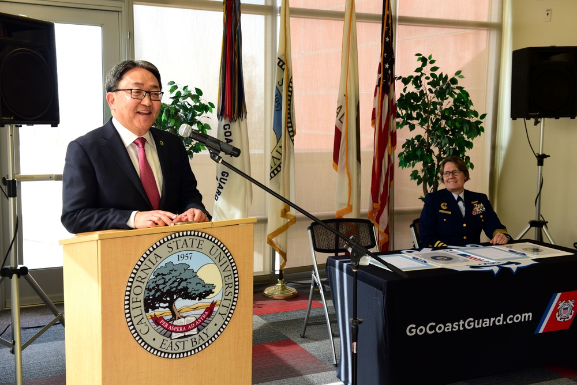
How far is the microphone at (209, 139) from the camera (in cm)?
184.0
